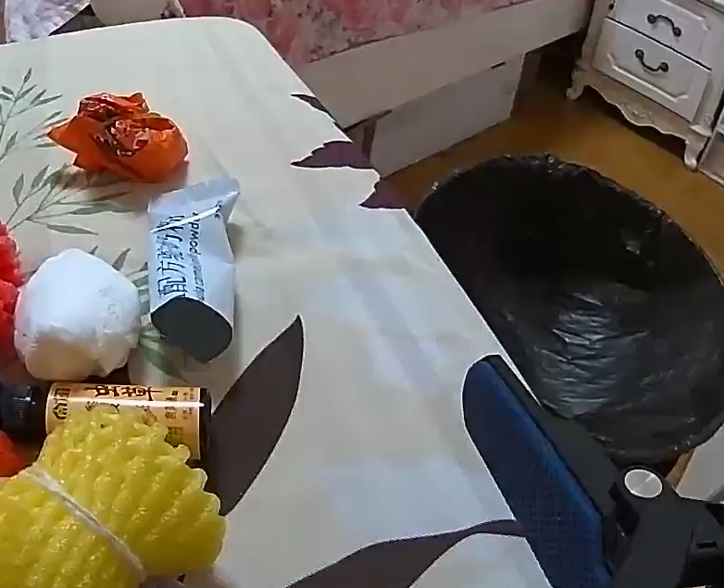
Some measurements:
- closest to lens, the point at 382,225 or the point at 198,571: The point at 198,571
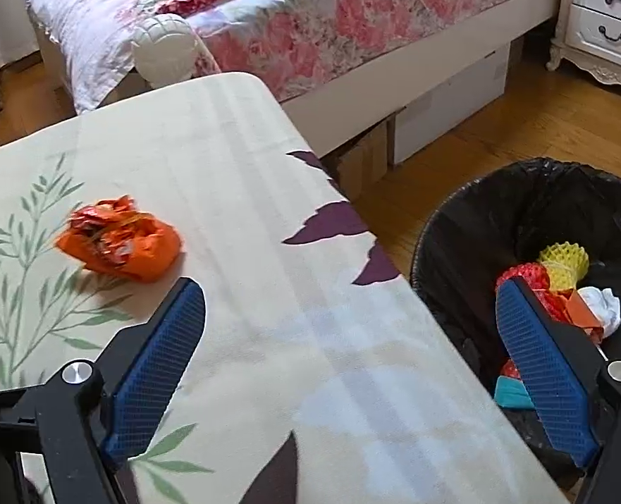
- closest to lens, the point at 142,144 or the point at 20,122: The point at 142,144
